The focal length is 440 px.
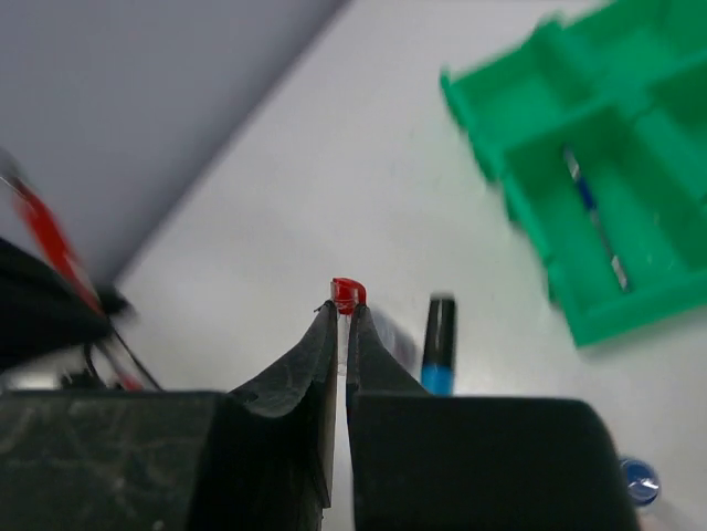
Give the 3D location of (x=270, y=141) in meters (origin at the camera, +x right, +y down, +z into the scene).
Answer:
(-0.154, -0.200, 0.716)

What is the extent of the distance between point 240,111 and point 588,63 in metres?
0.544

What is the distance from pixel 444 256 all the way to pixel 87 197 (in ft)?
1.668

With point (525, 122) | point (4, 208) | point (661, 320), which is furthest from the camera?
point (4, 208)

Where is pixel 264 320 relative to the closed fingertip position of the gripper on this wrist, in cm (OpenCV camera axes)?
(-11.4, 5.1, 37.9)

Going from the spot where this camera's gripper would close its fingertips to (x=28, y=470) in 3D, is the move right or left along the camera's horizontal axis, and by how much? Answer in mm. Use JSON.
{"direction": "left", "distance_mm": 18}

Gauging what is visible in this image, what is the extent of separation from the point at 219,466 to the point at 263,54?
0.812 meters

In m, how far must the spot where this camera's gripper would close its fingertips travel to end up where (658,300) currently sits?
0.284

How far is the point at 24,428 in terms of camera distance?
32 millimetres

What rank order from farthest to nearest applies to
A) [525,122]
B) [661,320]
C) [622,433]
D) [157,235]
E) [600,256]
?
1. [157,235]
2. [525,122]
3. [600,256]
4. [661,320]
5. [622,433]

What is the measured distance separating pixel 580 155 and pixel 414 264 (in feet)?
0.636

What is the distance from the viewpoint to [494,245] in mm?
449

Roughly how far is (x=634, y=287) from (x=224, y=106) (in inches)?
25.36

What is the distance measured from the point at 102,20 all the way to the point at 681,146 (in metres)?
0.665

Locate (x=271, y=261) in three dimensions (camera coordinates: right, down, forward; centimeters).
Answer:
(-12.2, -0.1, 57.4)

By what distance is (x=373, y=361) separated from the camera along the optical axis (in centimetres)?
9.5

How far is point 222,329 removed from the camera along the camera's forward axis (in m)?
0.551

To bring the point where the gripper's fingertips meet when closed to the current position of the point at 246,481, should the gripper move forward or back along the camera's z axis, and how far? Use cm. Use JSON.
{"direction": "back", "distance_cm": 10.5}

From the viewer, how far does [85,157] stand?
593 mm

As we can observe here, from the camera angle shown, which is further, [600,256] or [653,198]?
[600,256]

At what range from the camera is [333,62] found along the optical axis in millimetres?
755

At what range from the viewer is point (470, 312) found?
1.389 ft

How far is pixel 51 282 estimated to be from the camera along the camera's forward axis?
0.204 meters

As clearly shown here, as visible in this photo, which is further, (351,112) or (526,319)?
(351,112)

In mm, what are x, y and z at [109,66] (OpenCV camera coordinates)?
(-342, -264, 579)

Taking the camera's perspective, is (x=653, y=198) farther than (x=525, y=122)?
No

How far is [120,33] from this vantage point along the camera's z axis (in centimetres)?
57.6
